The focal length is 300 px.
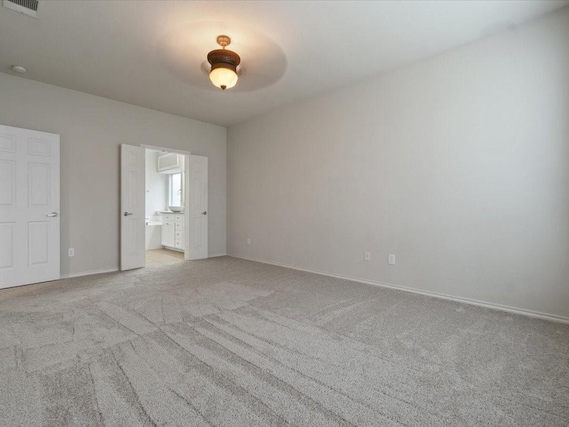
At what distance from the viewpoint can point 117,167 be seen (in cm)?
474

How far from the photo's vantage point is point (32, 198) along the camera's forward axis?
3808 millimetres

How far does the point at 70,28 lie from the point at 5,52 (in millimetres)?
1093

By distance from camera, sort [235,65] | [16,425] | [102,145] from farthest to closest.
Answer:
[102,145], [235,65], [16,425]

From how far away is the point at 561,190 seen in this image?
2775mm

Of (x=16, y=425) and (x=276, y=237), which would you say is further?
(x=276, y=237)

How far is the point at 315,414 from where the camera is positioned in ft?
4.84

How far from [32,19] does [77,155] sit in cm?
201

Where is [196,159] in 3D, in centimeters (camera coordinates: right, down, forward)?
(-171, -105, 575)

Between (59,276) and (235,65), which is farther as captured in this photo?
(59,276)

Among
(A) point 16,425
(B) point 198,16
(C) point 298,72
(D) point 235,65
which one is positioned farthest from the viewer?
(C) point 298,72

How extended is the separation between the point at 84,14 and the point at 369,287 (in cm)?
417

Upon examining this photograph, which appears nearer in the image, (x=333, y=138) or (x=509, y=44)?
(x=509, y=44)

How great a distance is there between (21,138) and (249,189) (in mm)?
3464

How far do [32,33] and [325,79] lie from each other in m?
3.26

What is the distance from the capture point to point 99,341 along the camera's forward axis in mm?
2188

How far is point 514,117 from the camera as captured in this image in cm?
299

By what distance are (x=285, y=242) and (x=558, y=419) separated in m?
3.93

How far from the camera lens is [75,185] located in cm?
430

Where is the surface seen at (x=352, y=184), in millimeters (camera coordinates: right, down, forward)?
(945, -406, 4240)

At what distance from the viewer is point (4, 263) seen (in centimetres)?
360

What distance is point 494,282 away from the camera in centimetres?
312

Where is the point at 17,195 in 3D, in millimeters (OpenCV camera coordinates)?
(-3392, -229, 3682)
